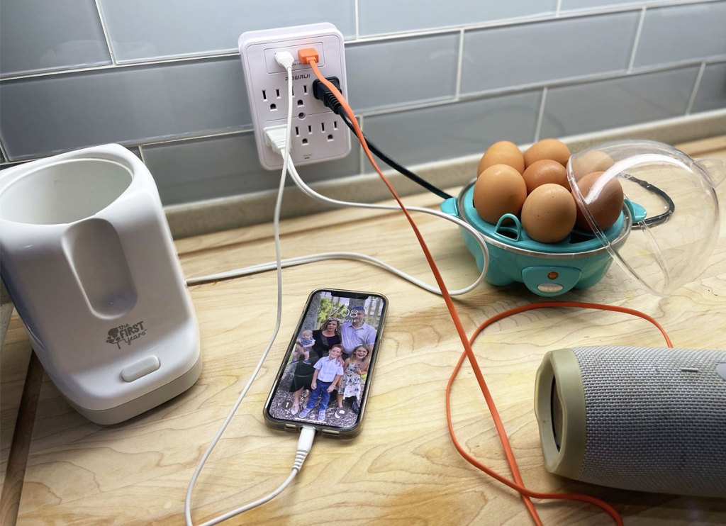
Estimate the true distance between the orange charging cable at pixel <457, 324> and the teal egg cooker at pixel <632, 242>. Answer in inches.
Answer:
6.8 in
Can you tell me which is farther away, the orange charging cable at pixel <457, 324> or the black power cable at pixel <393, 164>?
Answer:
the black power cable
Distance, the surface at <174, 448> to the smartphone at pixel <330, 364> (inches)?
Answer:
5.4 in
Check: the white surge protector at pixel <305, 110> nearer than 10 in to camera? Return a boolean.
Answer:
false
